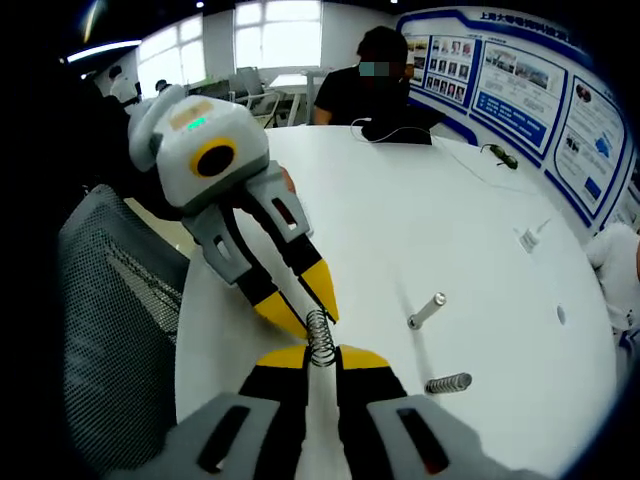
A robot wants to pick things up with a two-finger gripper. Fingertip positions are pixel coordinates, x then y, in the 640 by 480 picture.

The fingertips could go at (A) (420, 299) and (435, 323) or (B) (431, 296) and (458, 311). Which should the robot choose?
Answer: A

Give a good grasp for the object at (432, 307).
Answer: [[410, 304], [440, 319]]

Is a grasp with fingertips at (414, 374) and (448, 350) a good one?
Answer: No

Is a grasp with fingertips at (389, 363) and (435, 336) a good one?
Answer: No

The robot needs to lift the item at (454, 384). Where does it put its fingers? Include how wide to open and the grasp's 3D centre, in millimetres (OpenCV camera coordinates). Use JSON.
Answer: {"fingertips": [[429, 399], [461, 370]], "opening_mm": 42, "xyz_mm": [105, 119, 129]}

